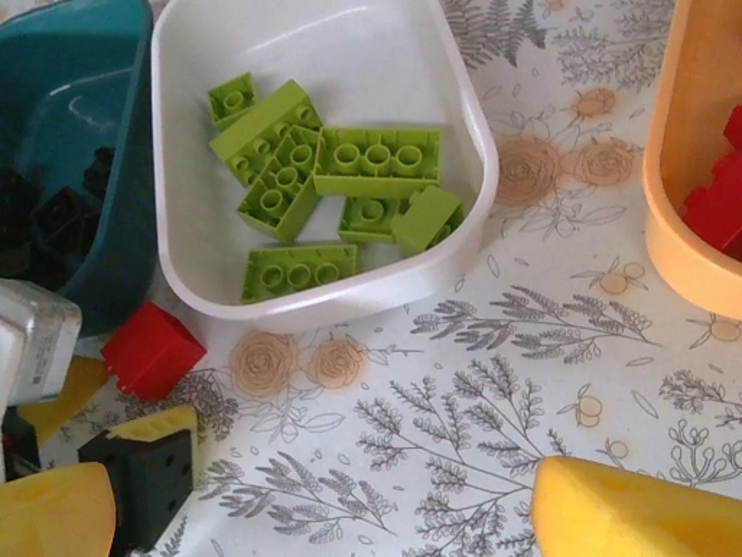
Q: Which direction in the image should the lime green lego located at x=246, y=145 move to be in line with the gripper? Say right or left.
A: right
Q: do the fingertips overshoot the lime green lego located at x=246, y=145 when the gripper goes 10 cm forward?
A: no
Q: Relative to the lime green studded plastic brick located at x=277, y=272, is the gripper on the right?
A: yes
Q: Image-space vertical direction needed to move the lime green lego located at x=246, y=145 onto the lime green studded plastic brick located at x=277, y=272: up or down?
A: down
